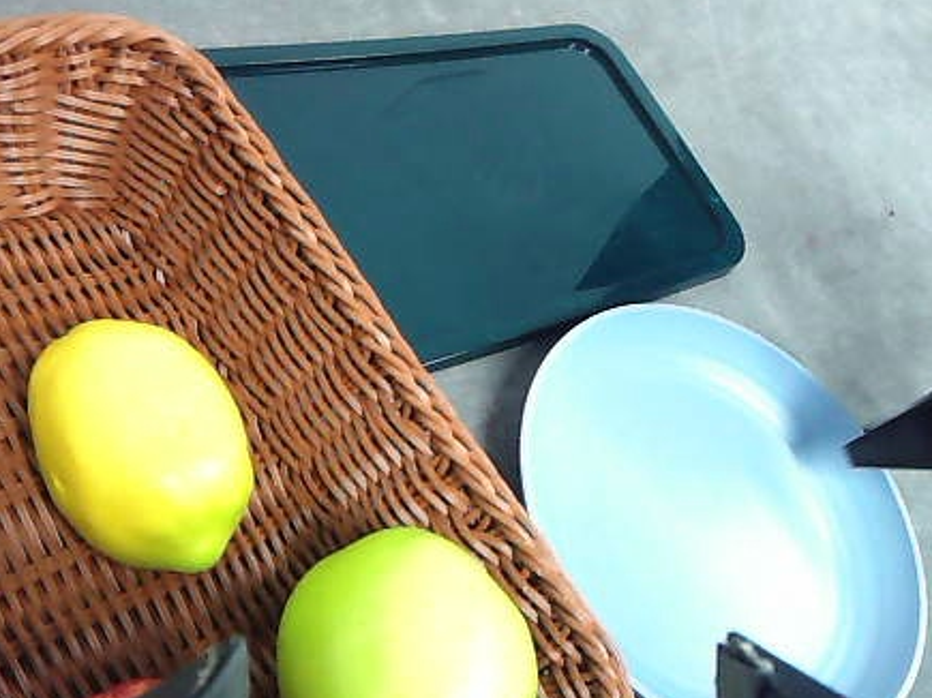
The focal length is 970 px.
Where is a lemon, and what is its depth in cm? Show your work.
Location: (138, 429)
Edge pixels: (116, 320), (166, 568)
Size in pixels = √((166 - 116)² + (568 - 320)²) = 253 px
Actual size ≈ 7.1 cm
Distance = focal length × actual size / size in pixels = 970 × 7.1 / 253 = 27.2 cm
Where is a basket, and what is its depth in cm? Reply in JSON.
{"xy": [5, 183], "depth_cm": 32.1}
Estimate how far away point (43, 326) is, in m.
0.317
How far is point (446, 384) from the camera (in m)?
0.390
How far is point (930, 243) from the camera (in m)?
0.609
